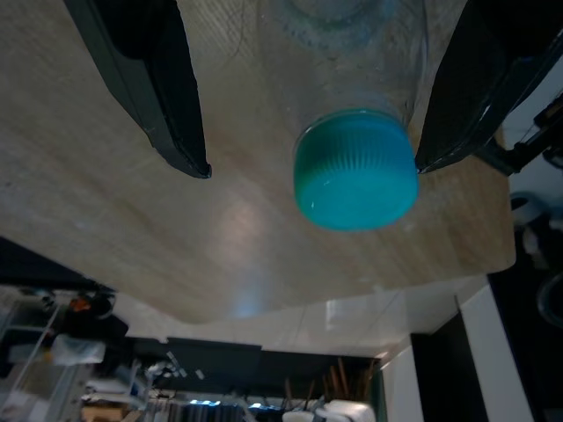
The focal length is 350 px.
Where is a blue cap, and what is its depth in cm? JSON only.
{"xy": [356, 170], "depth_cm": 8.1}
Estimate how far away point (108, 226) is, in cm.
49.9
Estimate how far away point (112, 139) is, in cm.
35.6
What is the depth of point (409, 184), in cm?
8.5
